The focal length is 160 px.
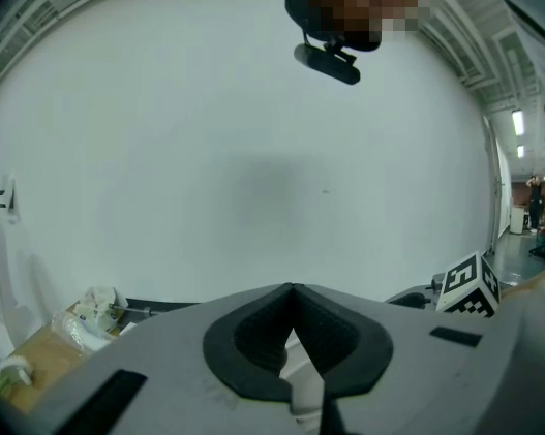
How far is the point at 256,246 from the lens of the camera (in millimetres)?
446

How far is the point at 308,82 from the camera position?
1.357 feet

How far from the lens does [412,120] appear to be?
1.606 ft

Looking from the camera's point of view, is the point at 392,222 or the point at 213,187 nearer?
the point at 213,187

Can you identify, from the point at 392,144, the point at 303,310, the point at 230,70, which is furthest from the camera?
the point at 392,144

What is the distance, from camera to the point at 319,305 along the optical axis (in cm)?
8.0

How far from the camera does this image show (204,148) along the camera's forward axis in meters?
0.396

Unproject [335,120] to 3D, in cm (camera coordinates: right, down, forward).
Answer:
(20.7, -32.6, 44.1)

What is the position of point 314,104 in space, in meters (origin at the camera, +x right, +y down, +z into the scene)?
(0.133, -0.369, 0.426)

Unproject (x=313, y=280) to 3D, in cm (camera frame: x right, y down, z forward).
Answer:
(13.4, 21.0, 48.4)

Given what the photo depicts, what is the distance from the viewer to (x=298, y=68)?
0.403 metres

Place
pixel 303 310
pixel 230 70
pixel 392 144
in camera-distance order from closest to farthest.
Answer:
pixel 303 310, pixel 230 70, pixel 392 144

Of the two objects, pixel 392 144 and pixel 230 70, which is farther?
pixel 392 144

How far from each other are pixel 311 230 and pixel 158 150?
0.513 meters

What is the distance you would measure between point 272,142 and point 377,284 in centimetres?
66.7

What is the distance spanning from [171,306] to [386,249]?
781 mm

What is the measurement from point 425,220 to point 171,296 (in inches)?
42.41

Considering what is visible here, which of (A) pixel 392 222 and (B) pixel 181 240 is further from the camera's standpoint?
(A) pixel 392 222

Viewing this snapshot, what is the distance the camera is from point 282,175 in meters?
0.436

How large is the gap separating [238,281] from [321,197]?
0.357 meters

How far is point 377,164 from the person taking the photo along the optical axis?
480 mm

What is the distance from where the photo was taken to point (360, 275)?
1.674 feet

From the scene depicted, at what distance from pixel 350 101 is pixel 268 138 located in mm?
349
